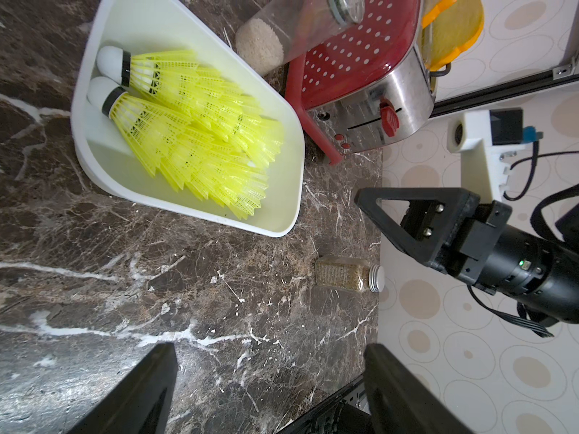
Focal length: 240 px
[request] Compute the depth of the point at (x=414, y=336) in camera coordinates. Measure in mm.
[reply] roughly 751mm
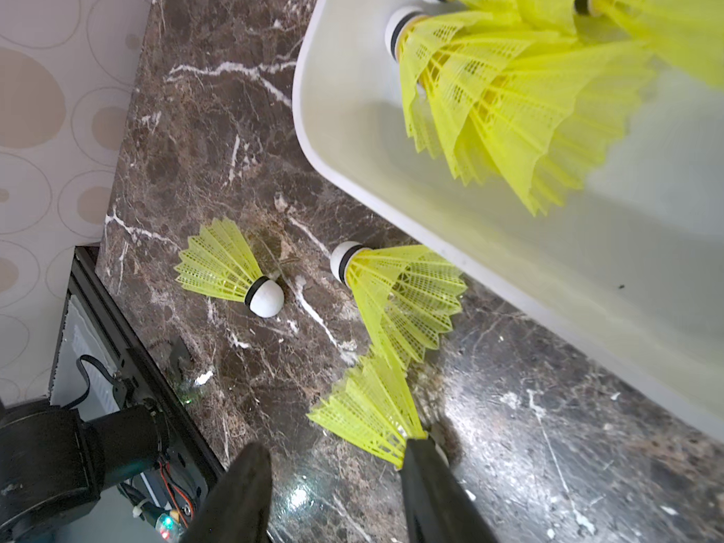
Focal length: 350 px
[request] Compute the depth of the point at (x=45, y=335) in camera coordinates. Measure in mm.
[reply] roughly 531mm
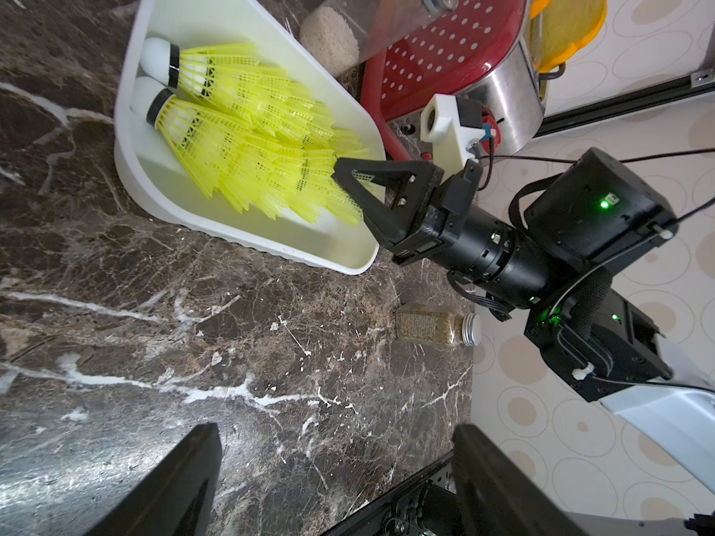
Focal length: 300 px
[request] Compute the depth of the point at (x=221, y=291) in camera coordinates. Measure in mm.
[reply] roughly 254mm
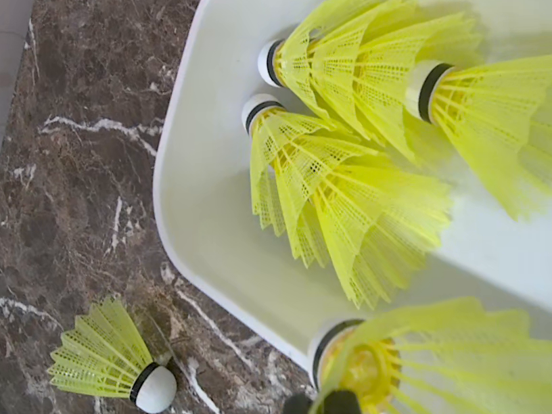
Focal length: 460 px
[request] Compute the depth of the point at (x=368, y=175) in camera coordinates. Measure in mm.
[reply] roughly 198mm
